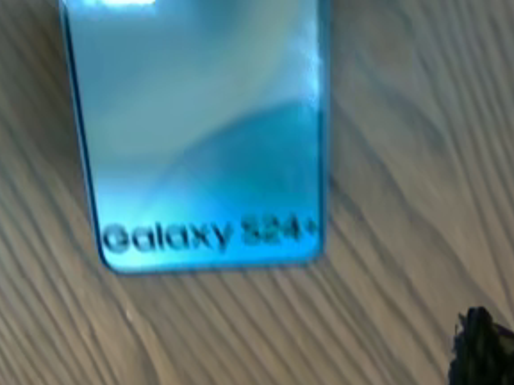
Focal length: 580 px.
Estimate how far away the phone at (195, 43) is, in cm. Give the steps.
Physical size ≈ 7.5 cm
Endpoints: (67, 48), (325, 39)
Size in the image = √((325 − 67)² + (48 − 39)²) = 258 px
Distance = focal length × physical size / size in the image = 580 × 7.5 / 258 = 16.9 cm
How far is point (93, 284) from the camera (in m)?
0.206
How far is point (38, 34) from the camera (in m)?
0.177
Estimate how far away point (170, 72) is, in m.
0.171
